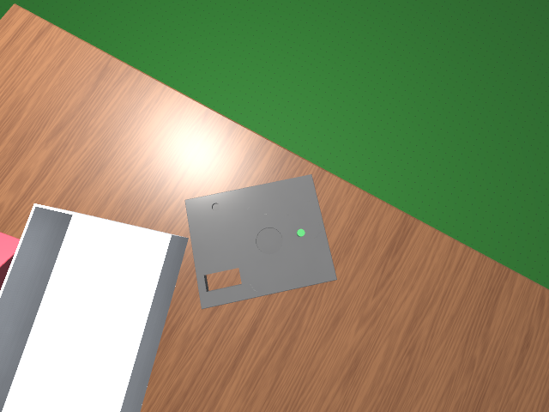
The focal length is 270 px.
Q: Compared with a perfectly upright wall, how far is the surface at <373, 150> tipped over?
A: 90 degrees.
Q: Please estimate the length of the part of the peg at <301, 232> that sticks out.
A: 7 millimetres.
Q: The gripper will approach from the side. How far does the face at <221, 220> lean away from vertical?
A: 90 degrees.
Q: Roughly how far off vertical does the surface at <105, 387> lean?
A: 90 degrees.
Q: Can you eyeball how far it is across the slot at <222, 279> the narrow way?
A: 16 millimetres.
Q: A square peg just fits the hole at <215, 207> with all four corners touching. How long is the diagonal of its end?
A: 8 millimetres.
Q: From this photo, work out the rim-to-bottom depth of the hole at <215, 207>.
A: 3 millimetres.
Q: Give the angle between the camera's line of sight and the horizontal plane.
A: 80 degrees.
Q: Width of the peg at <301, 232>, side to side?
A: 7 millimetres.
